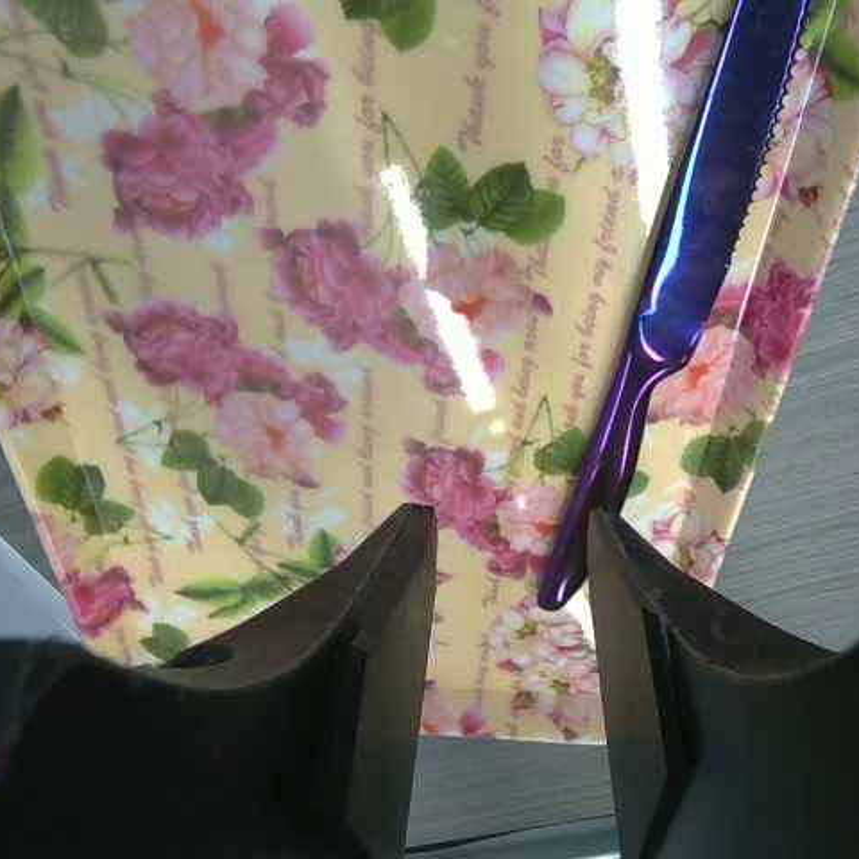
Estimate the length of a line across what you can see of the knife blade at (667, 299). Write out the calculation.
Real size ≈ 1.9 cm
Edge pixels: (643, 291), (709, 314)
Size in the image = sqrt((709 - 643)^2 + (314 - 291)^2) = 70 px
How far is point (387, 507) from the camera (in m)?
0.224
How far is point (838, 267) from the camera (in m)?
0.182
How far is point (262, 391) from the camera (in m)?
0.199
